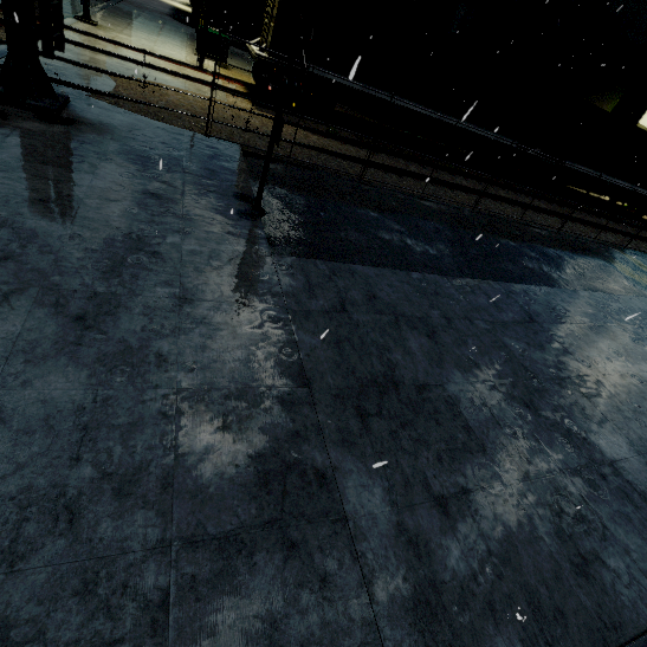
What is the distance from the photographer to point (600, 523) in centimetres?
374

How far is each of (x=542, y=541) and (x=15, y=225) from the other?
6.23 meters

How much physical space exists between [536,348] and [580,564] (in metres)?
3.39

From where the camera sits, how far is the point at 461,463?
375 centimetres

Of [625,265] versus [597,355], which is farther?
[625,265]

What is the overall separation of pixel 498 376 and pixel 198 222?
4.78 meters

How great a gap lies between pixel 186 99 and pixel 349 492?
1099 centimetres

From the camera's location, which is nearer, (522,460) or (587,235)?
(522,460)

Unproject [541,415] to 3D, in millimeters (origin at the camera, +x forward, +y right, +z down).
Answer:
(4725, 2722, 1144)

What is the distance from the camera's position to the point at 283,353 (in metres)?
4.12

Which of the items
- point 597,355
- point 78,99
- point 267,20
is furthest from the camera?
point 267,20

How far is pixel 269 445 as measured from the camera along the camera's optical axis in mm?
3249

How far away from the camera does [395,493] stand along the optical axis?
327 cm

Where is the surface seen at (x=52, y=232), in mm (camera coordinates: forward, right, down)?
(4397, -3121, -1059)

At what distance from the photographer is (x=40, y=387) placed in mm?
3002

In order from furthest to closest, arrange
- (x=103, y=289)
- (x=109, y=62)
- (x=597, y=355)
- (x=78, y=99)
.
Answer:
(x=109, y=62)
(x=78, y=99)
(x=597, y=355)
(x=103, y=289)

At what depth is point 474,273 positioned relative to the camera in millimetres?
8643

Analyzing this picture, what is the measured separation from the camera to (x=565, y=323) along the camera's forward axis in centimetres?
714

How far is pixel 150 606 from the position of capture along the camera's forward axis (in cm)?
226

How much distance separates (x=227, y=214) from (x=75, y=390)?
382 cm

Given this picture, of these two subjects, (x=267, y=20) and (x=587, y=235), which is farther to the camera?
(x=587, y=235)

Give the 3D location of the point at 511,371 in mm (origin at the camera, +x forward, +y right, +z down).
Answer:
(5259, 2629, 668)

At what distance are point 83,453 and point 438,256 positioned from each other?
7.70 m
